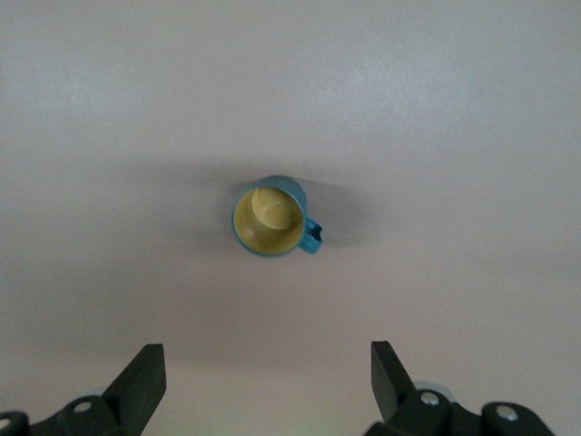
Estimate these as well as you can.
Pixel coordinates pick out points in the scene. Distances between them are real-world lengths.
straight-line distance pixel (x=223, y=266) to pixel (x=235, y=68)	267 mm
range to pixel (x=288, y=131)	450 mm
nearest pick (pixel (x=308, y=248), pixel (x=135, y=264))	pixel (x=308, y=248)
distance camera to pixel (x=223, y=266)	507 mm
estimated depth of pixel (x=39, y=190)	501 mm
lens-to-pixel (x=235, y=68) distance	436 mm
pixel (x=138, y=218) depth estimate	499 mm
